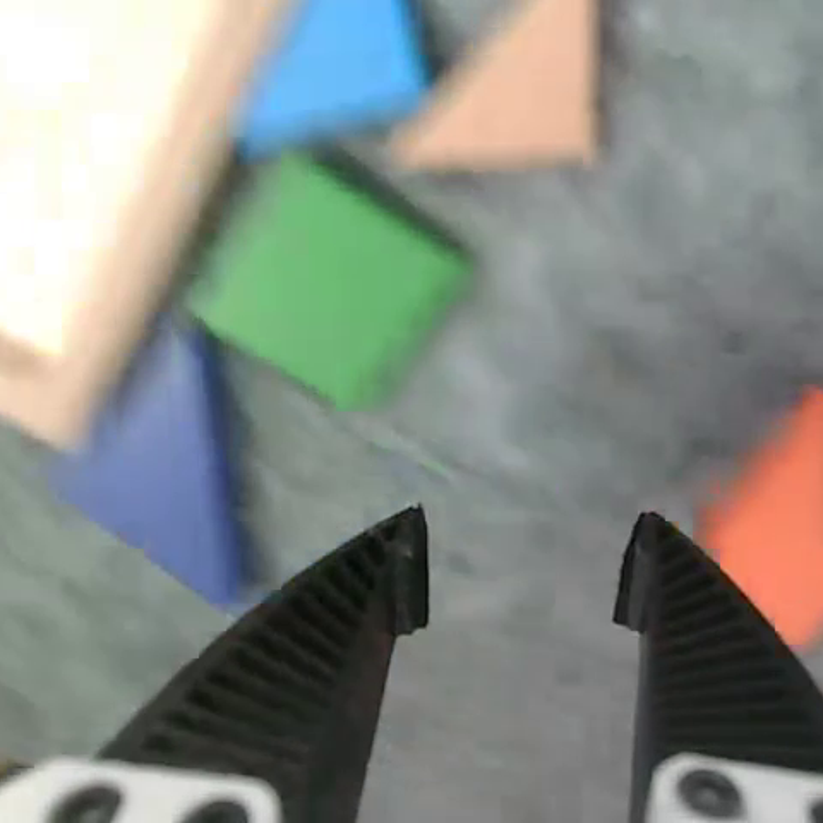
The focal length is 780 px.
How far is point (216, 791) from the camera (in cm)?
7.1
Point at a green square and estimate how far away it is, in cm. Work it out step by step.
Position in the image: (323, 283)
Endpoints: (226, 225), (419, 344)
Size in pixels = √((419 − 226)² + (344 − 225)²) = 227 px
Real size ≈ 4.0 cm
Distance from the camera = focal length × real size / size in pixels = 780 × 4.0 / 227 = 13.7 cm
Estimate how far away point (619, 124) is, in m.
0.132
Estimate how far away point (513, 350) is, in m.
0.149
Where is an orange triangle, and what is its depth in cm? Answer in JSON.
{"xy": [516, 103], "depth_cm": 12.4}
